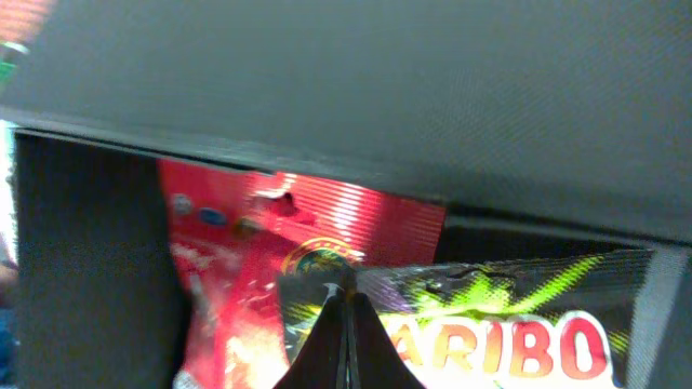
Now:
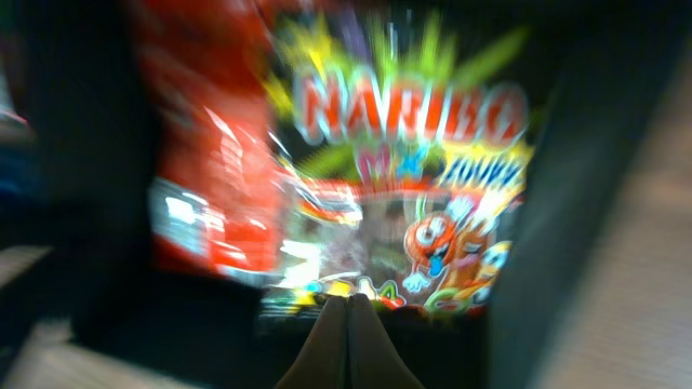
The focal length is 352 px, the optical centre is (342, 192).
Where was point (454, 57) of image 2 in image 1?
[508, 298]
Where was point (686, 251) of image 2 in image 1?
out of view
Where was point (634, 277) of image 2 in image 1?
out of view
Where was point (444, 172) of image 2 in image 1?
out of view
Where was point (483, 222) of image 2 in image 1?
out of view
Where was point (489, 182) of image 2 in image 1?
out of view
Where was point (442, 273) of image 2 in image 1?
out of view
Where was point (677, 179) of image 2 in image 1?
out of view
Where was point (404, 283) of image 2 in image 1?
out of view
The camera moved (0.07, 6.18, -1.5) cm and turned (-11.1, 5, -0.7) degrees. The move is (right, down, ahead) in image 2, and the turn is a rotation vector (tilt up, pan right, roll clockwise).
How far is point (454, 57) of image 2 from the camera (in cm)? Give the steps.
In image 1: (508, 298)
Lens distortion: small
With the camera's turn undone = (508, 298) rotated by (11.1, -5, 0.7) degrees = (466, 226)
Shift in y = 226 − 57 = 169 px
Pixels from centre = 226 − 192 = 34 px
Depth = (focal length × move down − pixels from centre × move ahead) ÷ shift = (352 × 6.18 − 34 × (-1.5)) ÷ 169 = (2175.36 − (-51)) ÷ 169 = 2226.36 ÷ 169 = 13.2 cm
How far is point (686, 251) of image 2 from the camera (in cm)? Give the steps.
In image 1: out of view, so can't triangulate
Depth ≈ 16.2 cm
